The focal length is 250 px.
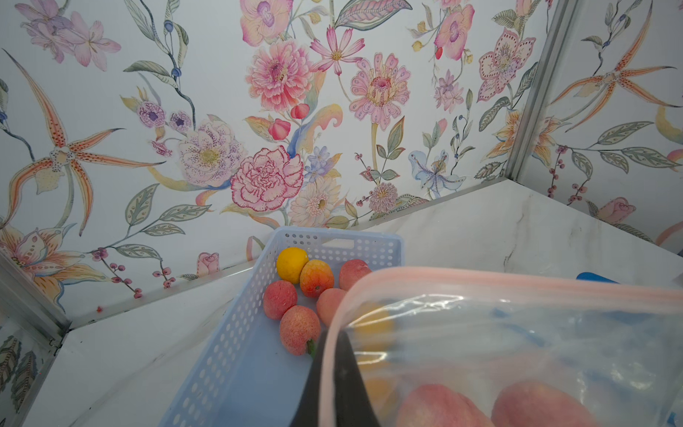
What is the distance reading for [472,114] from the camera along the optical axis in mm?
675

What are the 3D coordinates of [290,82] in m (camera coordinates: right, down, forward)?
(-0.095, -0.229, 0.454)

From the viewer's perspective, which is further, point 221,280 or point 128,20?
point 221,280

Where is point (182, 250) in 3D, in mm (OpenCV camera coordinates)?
(-327, 71, 500)

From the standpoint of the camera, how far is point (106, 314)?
47.7cm

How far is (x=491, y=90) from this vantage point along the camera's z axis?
66.0cm

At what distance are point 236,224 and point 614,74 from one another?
0.902m

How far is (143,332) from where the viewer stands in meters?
0.425

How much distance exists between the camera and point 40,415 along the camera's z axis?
0.334 metres

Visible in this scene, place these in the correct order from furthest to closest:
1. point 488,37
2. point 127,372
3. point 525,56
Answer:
point 525,56
point 488,37
point 127,372

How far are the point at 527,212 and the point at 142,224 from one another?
2.812ft

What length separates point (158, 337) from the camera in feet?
1.366

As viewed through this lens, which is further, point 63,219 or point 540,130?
point 540,130

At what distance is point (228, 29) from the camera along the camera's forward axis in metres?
0.380

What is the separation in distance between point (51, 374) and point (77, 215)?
9.07 inches

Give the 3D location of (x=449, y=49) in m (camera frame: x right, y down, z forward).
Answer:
(0.242, -0.347, 0.557)

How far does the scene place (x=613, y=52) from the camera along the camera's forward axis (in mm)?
563

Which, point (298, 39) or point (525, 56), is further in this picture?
point (525, 56)

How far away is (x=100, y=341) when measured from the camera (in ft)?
1.356

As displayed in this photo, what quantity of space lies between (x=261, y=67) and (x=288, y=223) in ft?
1.005

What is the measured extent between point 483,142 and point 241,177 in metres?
0.680

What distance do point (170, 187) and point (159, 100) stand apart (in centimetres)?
14.0

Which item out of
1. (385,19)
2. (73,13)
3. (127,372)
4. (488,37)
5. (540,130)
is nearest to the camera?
(73,13)
